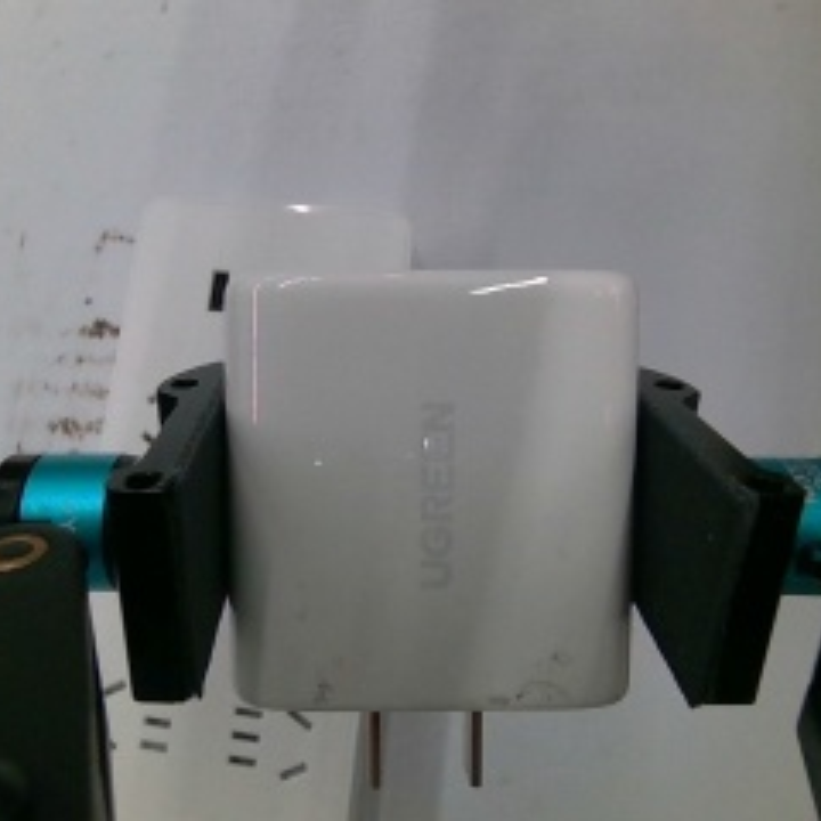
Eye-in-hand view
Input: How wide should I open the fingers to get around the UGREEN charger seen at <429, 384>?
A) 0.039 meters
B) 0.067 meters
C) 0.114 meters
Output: A
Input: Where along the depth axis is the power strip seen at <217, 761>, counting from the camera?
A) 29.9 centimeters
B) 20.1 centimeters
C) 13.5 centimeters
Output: B
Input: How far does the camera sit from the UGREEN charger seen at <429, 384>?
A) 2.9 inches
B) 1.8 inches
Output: A
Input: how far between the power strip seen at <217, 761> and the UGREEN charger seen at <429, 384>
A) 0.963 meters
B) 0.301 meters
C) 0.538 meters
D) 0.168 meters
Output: D
